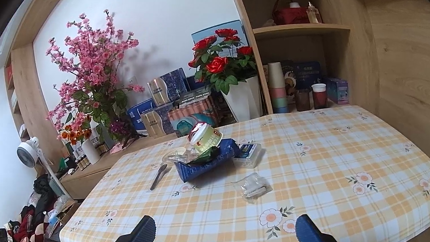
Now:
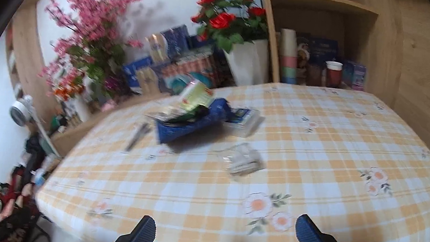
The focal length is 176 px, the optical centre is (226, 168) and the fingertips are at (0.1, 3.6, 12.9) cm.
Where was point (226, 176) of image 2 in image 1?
[243, 200]
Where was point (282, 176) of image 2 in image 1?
[285, 193]
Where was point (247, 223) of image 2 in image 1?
[265, 231]
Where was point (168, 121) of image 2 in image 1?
[190, 163]
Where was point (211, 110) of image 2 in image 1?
[222, 149]
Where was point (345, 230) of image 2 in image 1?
[339, 224]
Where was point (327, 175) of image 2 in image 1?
[321, 186]
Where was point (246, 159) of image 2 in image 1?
[257, 185]
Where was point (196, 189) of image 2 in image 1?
[221, 213]
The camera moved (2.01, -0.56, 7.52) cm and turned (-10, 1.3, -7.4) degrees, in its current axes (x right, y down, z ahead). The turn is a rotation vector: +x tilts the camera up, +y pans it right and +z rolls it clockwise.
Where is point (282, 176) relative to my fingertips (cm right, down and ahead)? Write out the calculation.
In image 1: (285, 193)
Lens distortion: small
With the camera's turn undone = (285, 193) rotated by (10, -1.3, 7.4) degrees = (278, 169)
Disparity in y = 169 - 176 = -7 px, too small to triangulate
Estimated depth ~ 24.7 cm
Right of the camera ~ 8.1 cm
Down from the camera ~ 1.1 cm
Offset = (right, down, depth) - fingertips = (8.1, 1.1, 24.7) - (0.1, 3.6, 12.9) = (8.0, -2.5, 11.8) cm
Is that point where the fingertips would close? no
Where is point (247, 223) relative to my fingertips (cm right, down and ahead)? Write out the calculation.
In image 1: (265, 231)
Lens distortion: too large to triangulate
Estimated depth ~ 20.3 cm
Right of the camera ~ 2.5 cm
Down from the camera ~ 6.6 cm
Offset = (right, down, depth) - fingertips = (2.5, 6.6, 20.3) - (0.1, 3.6, 12.9) = (2.4, 3.0, 7.4) cm
Is that point where the fingertips would close? no
